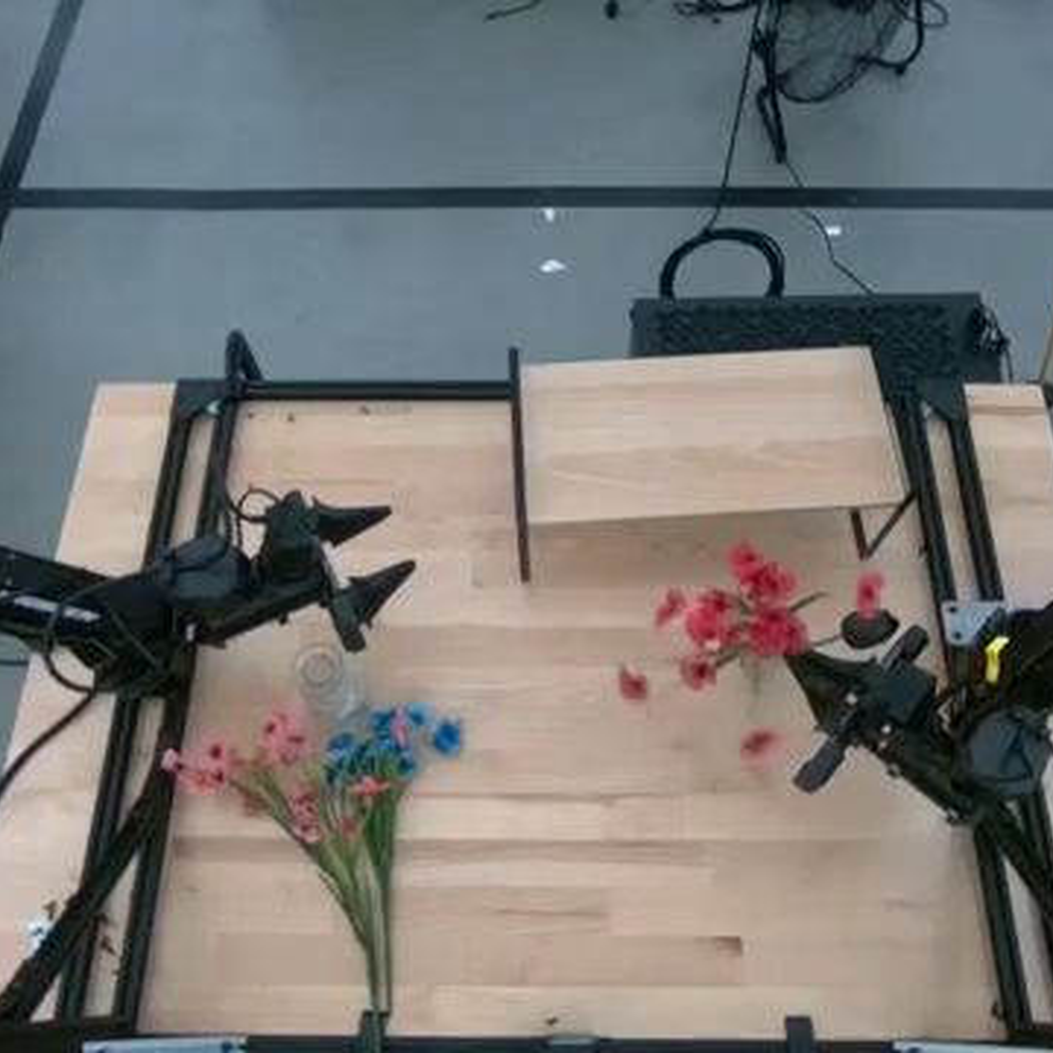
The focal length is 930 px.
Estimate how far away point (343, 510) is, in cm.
95.0
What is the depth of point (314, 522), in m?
0.949
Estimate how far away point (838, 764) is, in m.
0.767
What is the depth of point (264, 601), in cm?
88.8
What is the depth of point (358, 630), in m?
0.864
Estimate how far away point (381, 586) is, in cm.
89.9
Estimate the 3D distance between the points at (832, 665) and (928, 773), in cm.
11.8
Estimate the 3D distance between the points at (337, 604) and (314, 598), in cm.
5.2
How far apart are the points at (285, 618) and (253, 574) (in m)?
0.058
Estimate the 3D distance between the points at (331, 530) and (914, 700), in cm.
57.5
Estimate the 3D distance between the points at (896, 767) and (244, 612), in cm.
60.6
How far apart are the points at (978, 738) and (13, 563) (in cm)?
79.0
